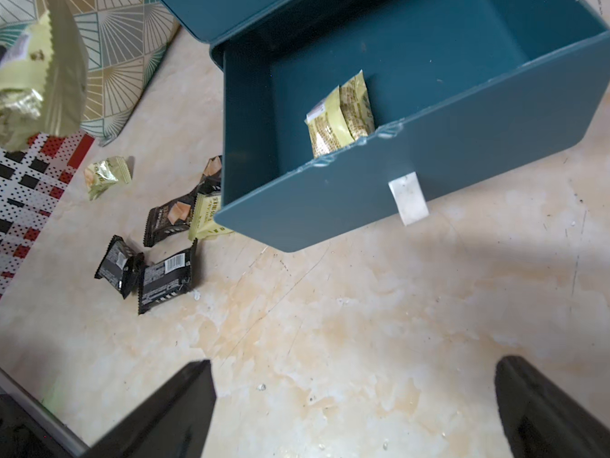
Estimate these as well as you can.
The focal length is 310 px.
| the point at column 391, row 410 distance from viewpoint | 214 millimetres |
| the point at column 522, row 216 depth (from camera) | 208 millimetres |
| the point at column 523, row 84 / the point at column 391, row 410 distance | 205 millimetres |
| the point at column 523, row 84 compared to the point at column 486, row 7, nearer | the point at column 523, row 84 |
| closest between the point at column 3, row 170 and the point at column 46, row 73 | the point at column 46, row 73 |
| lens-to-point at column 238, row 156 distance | 197 millimetres |
